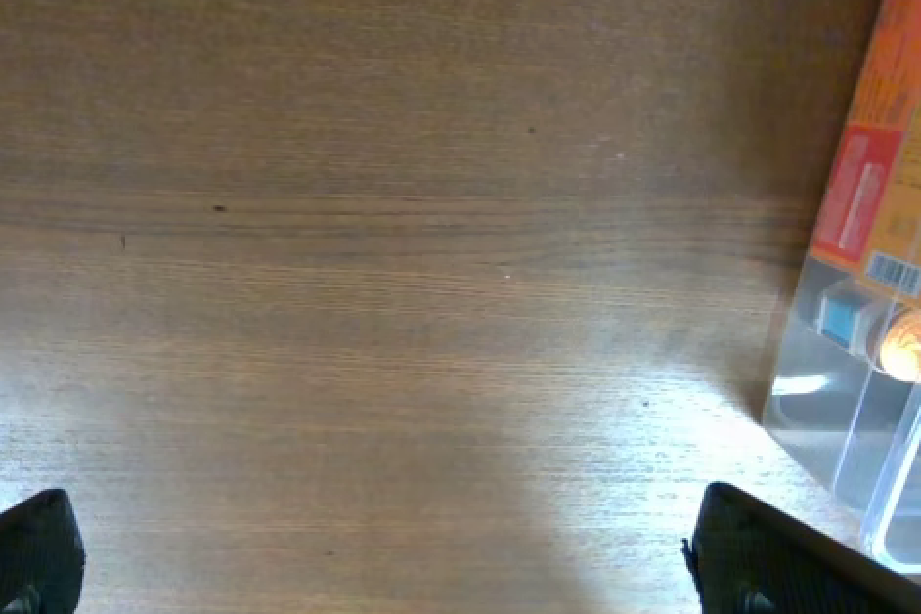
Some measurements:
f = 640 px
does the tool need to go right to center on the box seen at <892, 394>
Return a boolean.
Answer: true
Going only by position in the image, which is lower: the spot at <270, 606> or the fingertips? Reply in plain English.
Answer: In the image, the spot at <270, 606> appears lower than the fingertips.
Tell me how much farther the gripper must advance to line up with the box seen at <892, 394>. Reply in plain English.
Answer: The fingertips would draw even with the box seen at <892, 394> after a forward move of 16.6 centimeters.
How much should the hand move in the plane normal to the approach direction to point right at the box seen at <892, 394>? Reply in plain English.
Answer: The in-plane displacement from the gripper axis to the box seen at <892, 394> amounts to 22.6 centimeters to the right and 9.3 centimeters down.
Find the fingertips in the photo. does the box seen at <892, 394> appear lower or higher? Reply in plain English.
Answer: The box seen at <892, 394> is higher in the photo.
